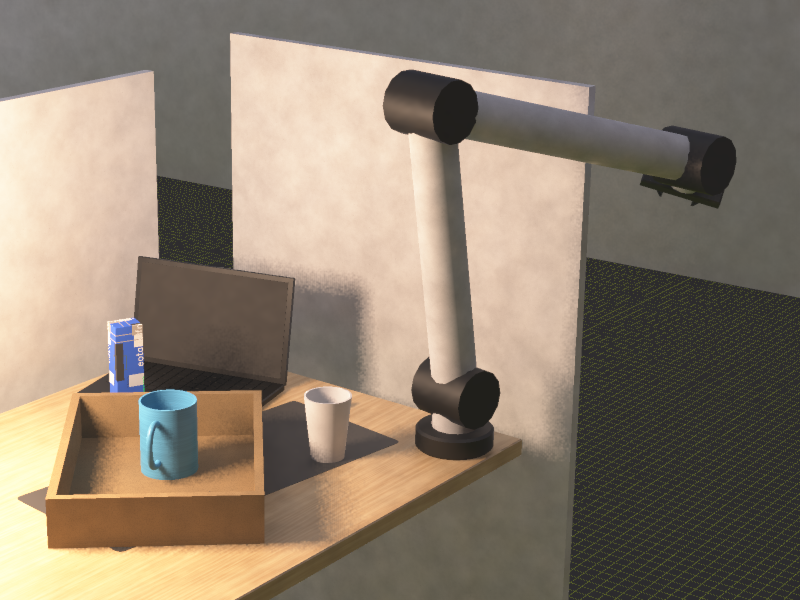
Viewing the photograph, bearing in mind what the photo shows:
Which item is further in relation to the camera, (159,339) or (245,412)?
(159,339)

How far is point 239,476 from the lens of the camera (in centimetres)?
263.0

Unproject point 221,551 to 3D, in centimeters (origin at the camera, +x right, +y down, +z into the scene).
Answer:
(-24.8, 34.9, 239.7)

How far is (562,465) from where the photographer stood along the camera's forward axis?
293.8 centimetres

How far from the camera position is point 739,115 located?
5.759 meters

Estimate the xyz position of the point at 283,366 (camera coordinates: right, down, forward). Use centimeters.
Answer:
(-20.1, 11.5, 297.5)

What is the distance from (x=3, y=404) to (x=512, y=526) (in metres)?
0.909

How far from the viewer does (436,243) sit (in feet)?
8.516

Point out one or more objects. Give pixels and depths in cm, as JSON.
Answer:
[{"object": "cup", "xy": [327, 422], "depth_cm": 266.2}, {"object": "mug", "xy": [168, 434], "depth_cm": 259.0}]

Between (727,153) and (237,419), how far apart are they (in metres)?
0.894

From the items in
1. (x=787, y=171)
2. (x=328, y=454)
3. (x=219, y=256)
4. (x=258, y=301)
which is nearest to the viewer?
(x=328, y=454)

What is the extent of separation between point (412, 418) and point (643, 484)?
1603 millimetres

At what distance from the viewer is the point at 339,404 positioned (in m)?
2.655

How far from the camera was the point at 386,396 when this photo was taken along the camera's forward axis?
10.294 feet

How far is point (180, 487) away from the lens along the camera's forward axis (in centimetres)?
258.9

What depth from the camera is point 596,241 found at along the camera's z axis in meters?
6.178

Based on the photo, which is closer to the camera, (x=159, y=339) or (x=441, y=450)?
(x=441, y=450)

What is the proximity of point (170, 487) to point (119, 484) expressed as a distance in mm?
78
